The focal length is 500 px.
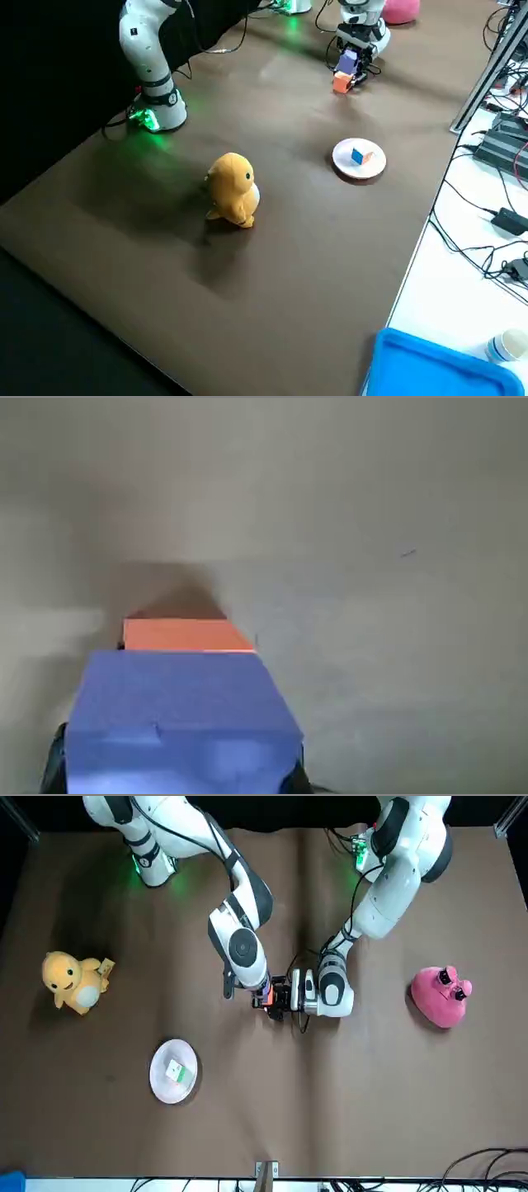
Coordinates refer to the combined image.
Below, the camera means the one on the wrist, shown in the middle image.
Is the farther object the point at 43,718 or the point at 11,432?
the point at 43,718

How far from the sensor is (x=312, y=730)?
1.032 feet

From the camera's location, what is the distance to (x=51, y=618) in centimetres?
26.0

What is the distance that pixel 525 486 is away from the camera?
317 millimetres

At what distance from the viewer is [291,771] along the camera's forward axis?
5.04 inches

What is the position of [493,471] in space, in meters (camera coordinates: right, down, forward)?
(0.138, -0.075, 0.310)

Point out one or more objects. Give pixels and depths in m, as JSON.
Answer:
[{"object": "purple block", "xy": [180, 750], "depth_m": 0.123}]

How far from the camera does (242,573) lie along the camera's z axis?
0.283 metres

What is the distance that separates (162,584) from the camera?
0.272 meters

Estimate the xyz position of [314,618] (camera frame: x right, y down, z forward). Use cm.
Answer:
(2.9, 1.3, 29.9)

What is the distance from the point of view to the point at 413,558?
308 mm

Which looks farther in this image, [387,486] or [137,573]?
[387,486]

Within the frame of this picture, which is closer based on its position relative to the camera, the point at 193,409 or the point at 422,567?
the point at 193,409

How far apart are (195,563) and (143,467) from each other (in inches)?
2.33

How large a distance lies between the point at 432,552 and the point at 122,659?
215 millimetres

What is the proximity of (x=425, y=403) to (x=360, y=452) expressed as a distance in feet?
0.155

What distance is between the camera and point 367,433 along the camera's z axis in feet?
0.934

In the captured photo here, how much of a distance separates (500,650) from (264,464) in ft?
0.649
